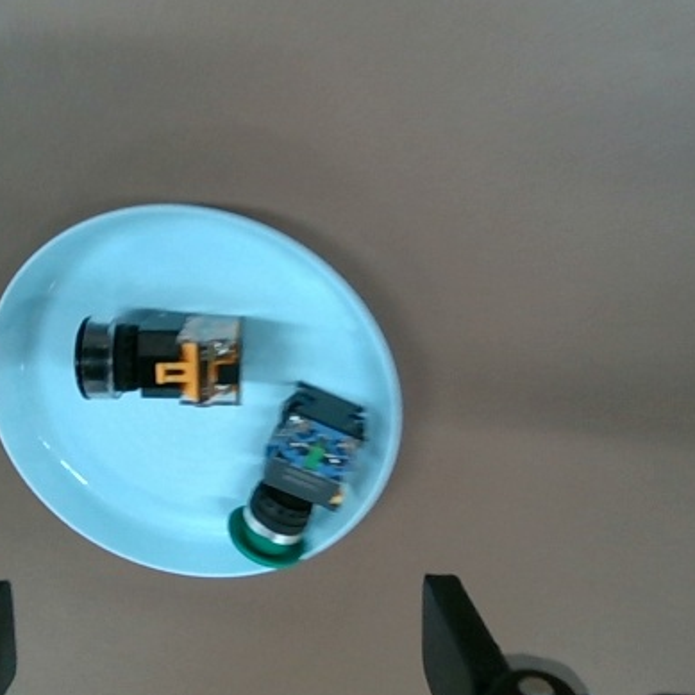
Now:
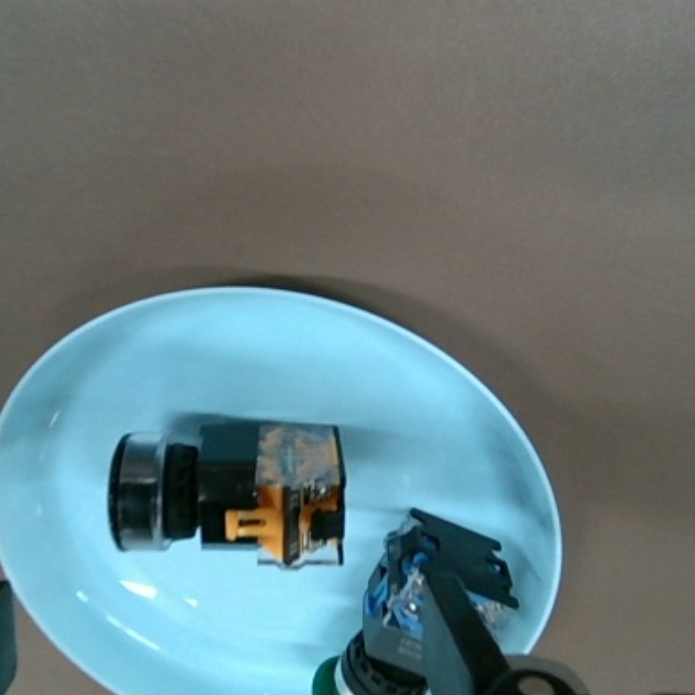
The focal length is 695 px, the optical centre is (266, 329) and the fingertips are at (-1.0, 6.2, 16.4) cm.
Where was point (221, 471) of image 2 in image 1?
[153, 334]
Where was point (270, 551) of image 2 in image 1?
[188, 394]
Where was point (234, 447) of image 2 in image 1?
[166, 324]
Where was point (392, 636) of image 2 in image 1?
[278, 466]
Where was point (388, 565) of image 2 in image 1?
[280, 420]
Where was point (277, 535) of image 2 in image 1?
[193, 381]
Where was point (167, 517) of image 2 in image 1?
[116, 372]
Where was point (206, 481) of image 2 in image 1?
[143, 341]
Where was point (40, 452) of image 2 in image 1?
[24, 343]
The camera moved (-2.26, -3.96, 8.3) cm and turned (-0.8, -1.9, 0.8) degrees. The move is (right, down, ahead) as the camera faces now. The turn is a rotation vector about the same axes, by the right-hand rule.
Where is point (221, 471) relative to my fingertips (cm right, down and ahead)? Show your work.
Same point in image 1: (153, 334)
Lens distortion: small
Corrected for the turn = (153, 334) rotated by (0.8, 1.9, -0.8) degrees = (177, 326)
Parallax in y = 326 − 471 = -145 px
Pixels from centre = 326 − 329 = -3 px
Depth = (focal length × move down − pixels from centre × move ahead) / parallax = (695 × (-3.96) − (-3) × 8.3) / (-145) = (-2752.2 − (-24.9)) / (-145) = -2727.3 / (-145) = 18.8 cm
Right of the camera = (x − centre x) × depth / focal length = (221 − 266) × 18.8 / 695 = -1.2 cm
Down from the camera = (y − centre y) × depth / focal length = (471 − 329) × 18.8 / 695 = 3.8 cm
Offset = (right, down, depth) − fingertips = (-1.2, 3.8, 18.8) − (-1.0, 6.2, 16.4) = (-0.2, -2.4, 2.4) cm
Would closing now pinch that exact spot? no
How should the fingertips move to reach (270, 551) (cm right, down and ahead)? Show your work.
Same point in image 1: (188, 394)
Lens distortion: small
Corrected for the turn = (188, 394) rotated by (0.8, 1.9, -0.8) degrees = (212, 385)
Parallax in y = 385 − 551 = -166 px
Pixels from centre = 385 − 329 = 56 px
Depth = (focal length × move down − pixels from centre × move ahead) / parallax = (695 × (-3.96) − 56 × 8.3) / (-166) = (-2752.2 − 464.8) / (-166) = -3217 / (-166) = 19.4 cm
Right of the camera = (x − centre x) × depth / focal length = (270 − 266) × 19.4 / 695 = 0.1 cm
Down from the camera = (y − centre y) × depth / focal length = (551 − 329) × 19.4 / 695 = 6.2 cm
Offset = (right, down, depth) − fingertips = (0.1, 6.2, 19.4) − (-1.0, 6.2, 16.4) = (1.1, 0.0, 3.0) cm
Would closing now pinch that exact spot? no
